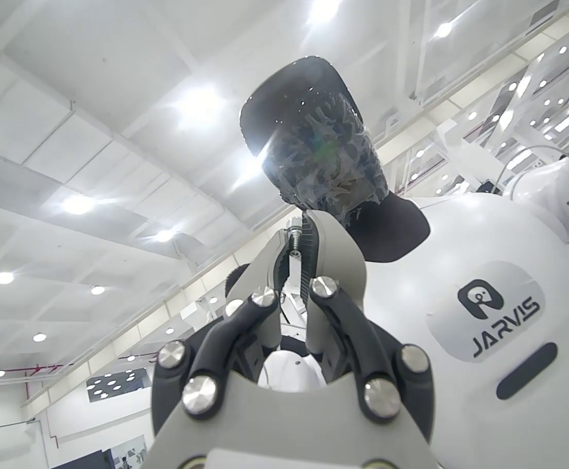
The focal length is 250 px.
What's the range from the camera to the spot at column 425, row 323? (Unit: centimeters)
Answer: 23 centimeters
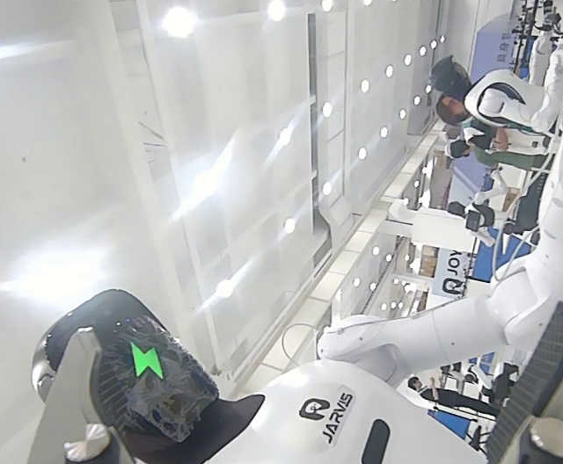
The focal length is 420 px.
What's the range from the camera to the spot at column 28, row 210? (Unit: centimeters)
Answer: 348 centimeters
